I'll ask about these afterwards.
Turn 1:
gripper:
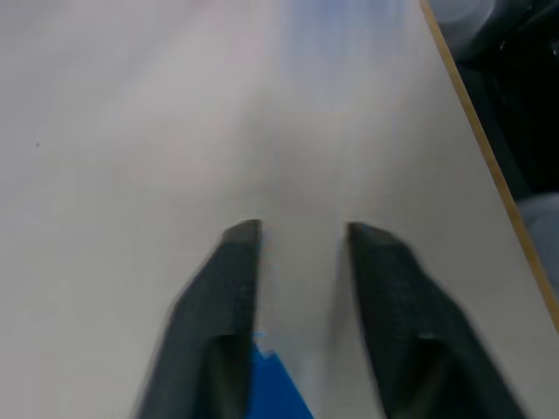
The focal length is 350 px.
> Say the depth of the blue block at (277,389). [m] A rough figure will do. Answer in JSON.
{"estimate_m": 0.09}
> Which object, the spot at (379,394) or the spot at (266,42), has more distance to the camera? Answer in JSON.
{"estimate": "spot at (266,42)"}
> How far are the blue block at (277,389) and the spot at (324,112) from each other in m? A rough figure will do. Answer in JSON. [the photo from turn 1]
{"estimate_m": 0.09}
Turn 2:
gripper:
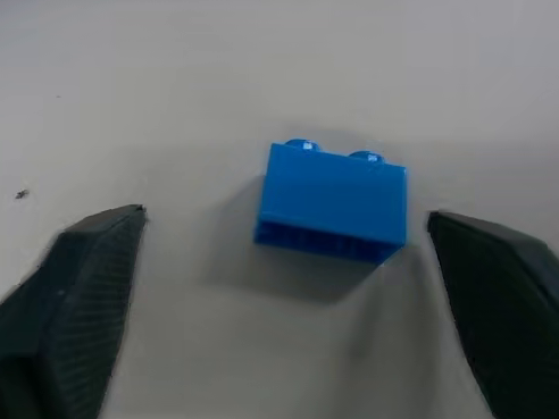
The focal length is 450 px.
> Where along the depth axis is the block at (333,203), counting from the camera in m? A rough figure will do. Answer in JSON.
{"estimate_m": 0.09}
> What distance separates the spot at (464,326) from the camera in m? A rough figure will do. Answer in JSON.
{"estimate_m": 0.09}
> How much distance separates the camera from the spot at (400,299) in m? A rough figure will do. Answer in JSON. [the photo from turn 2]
{"estimate_m": 0.10}
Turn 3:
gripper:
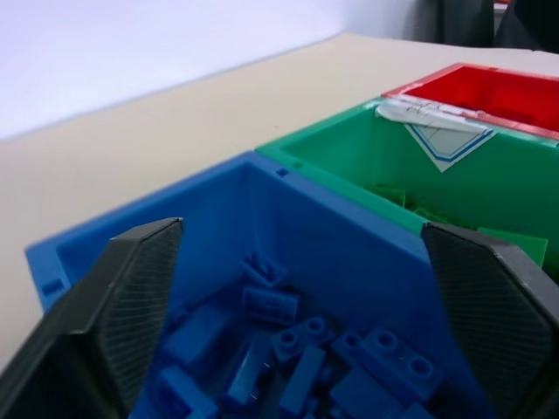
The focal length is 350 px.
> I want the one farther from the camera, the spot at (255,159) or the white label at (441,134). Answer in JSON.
{"estimate": "white label at (441,134)"}
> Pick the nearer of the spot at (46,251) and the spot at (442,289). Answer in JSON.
{"estimate": "spot at (442,289)"}
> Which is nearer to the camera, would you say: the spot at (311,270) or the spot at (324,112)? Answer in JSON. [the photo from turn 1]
{"estimate": "spot at (311,270)"}
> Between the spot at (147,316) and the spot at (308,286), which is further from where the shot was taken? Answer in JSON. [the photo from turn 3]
{"estimate": "spot at (308,286)"}
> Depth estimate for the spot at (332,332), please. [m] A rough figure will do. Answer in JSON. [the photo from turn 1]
{"estimate_m": 0.09}
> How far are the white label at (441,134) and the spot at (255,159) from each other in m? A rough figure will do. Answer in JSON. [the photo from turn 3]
{"estimate_m": 0.13}
